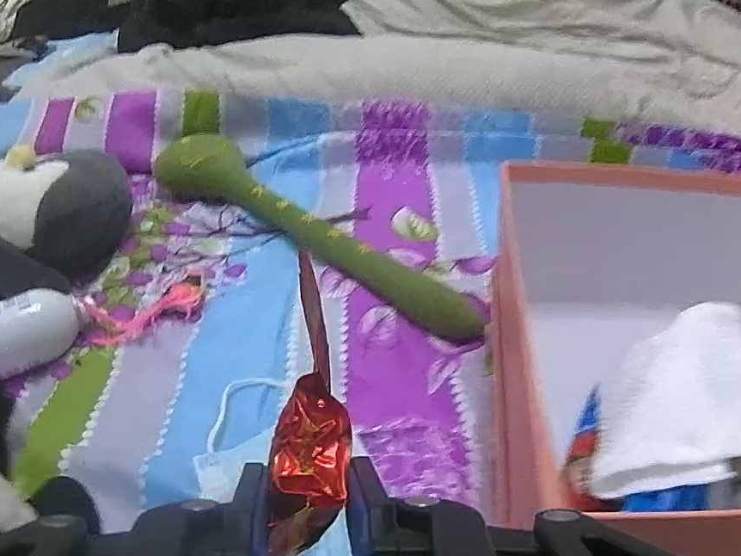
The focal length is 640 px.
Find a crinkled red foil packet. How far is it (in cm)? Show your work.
Location: (313, 438)
Edges: (282, 411), (348, 418)
Size in pixels = sqrt((348 - 282)^2 + (418 - 411)^2) = 66 px
Real size: about 1.7 cm
Depth = focal length * real size / size in pixels = 640 * 1.7 / 66 = 16.5 cm
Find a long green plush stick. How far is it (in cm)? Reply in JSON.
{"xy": [203, 166], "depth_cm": 66.3}
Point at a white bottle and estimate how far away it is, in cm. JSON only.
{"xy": [21, 333], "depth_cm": 46.4}
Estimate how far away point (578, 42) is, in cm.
86.1
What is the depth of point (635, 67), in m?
0.753
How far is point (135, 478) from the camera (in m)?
0.366
